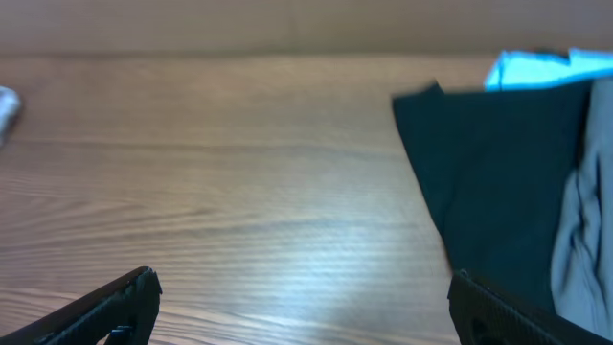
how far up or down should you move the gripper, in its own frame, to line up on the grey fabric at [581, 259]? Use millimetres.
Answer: down 139 millimetres
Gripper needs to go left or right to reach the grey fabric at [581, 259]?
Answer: right
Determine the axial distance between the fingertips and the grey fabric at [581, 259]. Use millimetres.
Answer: 177 millimetres
